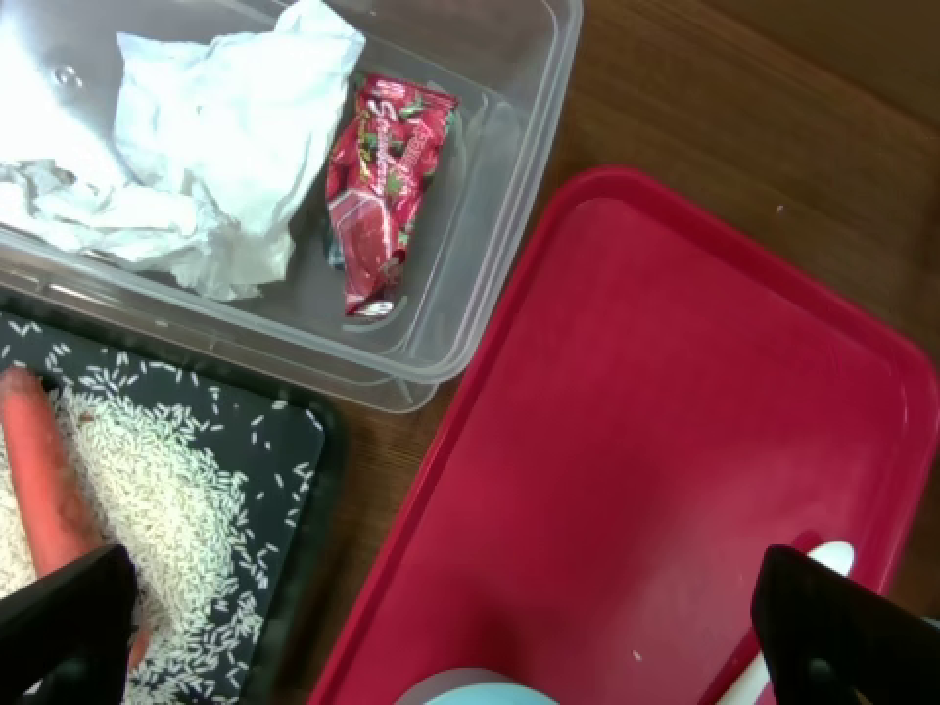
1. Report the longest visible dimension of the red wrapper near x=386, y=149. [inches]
4.2 in
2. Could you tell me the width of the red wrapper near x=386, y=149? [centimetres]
4.7 cm
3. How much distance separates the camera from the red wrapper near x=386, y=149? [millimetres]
325 mm
